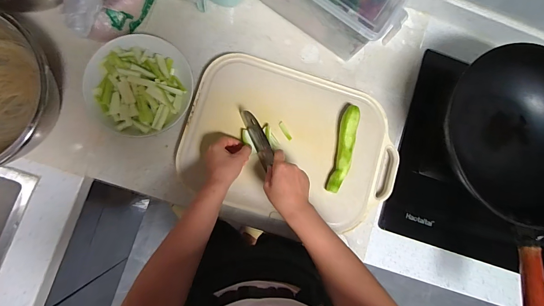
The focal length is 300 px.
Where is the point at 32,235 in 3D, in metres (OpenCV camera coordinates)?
(-0.456, 0.158, 0.578)

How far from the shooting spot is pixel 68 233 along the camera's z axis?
1.982ft

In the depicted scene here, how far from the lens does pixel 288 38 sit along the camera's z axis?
0.69 m

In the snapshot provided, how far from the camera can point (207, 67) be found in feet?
2.03

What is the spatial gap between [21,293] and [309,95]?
66.2cm

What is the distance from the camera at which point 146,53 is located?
0.60 meters

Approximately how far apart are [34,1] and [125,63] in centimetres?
20.0

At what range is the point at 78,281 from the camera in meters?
1.21

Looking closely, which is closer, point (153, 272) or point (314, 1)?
point (153, 272)

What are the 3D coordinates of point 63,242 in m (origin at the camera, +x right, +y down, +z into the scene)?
(-0.410, 0.176, 0.597)

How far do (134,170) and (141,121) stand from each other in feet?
0.33

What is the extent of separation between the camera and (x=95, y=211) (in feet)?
4.07

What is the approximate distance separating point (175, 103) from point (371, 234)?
19.03 inches

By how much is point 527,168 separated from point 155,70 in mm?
748

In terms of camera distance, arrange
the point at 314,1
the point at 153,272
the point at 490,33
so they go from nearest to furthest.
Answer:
the point at 153,272
the point at 314,1
the point at 490,33

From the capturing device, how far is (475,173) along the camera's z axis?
1.920ft

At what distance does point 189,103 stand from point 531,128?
0.67m

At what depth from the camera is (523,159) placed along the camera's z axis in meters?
0.58

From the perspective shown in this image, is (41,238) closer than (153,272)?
No

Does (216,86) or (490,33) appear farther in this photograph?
(490,33)

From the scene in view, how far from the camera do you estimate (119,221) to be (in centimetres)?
131.4

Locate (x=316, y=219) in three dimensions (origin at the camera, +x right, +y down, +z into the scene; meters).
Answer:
(0.071, 0.105, 0.479)

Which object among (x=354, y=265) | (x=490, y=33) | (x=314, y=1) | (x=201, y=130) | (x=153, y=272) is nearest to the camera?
(x=153, y=272)
